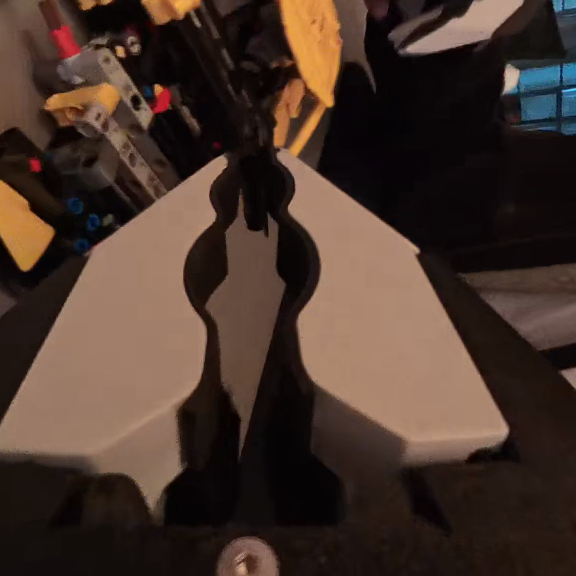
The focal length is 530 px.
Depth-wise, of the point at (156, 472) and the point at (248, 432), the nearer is the point at (156, 472).
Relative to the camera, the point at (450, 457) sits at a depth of 6.9cm.
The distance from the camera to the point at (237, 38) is 19.6cm.
